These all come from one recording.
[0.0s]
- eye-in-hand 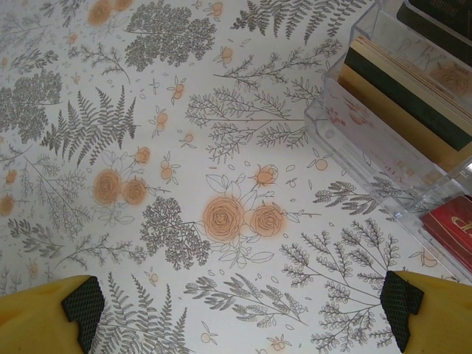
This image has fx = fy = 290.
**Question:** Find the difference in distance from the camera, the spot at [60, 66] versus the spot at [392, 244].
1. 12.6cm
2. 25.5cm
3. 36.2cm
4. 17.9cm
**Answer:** 4. 17.9cm

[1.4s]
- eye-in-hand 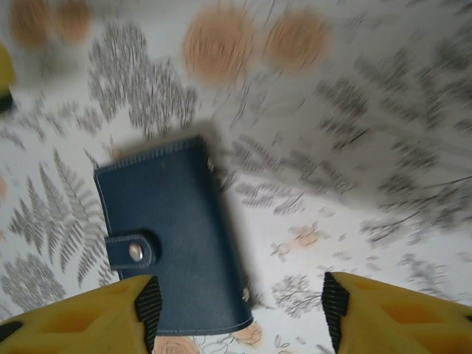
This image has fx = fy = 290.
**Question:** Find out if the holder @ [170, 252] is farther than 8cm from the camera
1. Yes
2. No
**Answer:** 1. Yes

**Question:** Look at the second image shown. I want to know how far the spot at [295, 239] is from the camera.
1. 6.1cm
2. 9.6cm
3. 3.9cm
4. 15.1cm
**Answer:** 4. 15.1cm

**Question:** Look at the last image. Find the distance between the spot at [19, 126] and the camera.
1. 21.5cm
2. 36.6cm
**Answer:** 1. 21.5cm

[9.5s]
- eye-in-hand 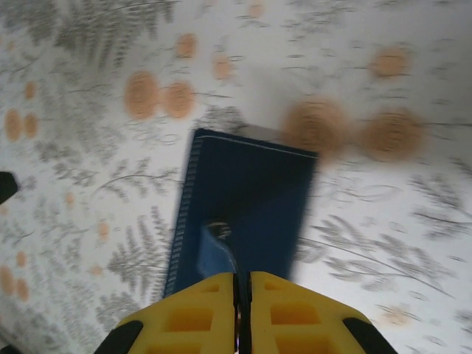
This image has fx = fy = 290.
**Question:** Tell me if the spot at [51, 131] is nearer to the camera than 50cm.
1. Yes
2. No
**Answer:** 1. Yes

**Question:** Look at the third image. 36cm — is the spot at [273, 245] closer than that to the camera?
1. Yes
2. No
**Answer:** 1. Yes

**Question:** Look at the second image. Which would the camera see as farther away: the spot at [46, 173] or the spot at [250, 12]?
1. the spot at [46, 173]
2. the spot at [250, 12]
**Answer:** 1. the spot at [46, 173]

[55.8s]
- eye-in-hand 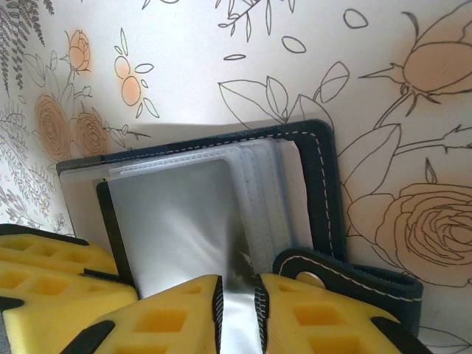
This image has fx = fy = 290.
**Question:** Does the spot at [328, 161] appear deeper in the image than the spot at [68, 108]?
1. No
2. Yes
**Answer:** 1. No

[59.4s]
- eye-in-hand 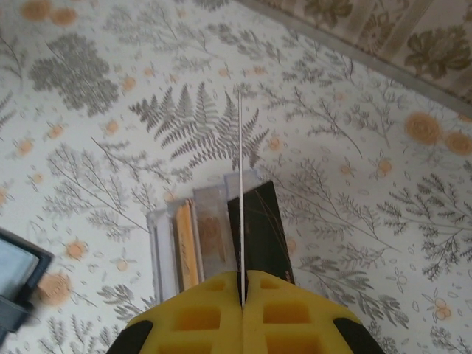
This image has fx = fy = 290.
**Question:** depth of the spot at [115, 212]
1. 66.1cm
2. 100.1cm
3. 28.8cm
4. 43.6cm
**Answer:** 3. 28.8cm

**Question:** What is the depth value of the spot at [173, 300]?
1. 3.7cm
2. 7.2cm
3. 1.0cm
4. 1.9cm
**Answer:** 2. 7.2cm

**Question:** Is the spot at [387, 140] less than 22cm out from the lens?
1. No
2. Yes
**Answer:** 1. No

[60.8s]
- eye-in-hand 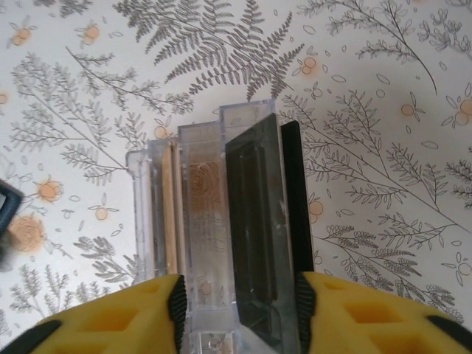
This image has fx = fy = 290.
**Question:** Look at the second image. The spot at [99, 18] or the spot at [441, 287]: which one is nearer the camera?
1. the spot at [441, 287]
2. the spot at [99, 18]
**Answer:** 1. the spot at [441, 287]

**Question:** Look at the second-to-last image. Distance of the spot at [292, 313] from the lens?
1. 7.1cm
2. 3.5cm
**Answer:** 1. 7.1cm

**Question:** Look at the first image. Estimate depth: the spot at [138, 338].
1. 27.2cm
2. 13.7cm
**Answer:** 1. 27.2cm

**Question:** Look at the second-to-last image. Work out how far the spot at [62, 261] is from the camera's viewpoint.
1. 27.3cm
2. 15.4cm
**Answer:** 1. 27.3cm

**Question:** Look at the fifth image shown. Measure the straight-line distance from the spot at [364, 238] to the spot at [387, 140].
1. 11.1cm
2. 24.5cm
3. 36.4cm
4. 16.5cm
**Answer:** 1. 11.1cm

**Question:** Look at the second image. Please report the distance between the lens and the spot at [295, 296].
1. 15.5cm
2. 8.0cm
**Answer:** 1. 15.5cm

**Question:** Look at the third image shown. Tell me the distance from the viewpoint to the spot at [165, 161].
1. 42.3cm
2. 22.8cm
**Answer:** 2. 22.8cm

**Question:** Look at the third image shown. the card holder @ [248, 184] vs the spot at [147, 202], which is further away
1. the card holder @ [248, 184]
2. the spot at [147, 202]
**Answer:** 2. the spot at [147, 202]

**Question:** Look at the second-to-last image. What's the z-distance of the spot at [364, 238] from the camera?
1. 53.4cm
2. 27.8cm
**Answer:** 2. 27.8cm

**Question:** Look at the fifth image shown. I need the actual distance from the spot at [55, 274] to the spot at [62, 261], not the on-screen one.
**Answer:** 1.3cm.

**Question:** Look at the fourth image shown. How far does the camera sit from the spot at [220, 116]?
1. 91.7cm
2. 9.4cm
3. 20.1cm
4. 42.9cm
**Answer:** 2. 9.4cm

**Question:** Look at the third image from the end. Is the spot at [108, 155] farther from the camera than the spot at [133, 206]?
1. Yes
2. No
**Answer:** 1. Yes

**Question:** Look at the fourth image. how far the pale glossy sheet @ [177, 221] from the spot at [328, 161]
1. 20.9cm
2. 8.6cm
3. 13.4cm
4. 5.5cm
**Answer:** 4. 5.5cm

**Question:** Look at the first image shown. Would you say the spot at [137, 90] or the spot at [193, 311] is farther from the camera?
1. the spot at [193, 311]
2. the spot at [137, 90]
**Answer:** 2. the spot at [137, 90]

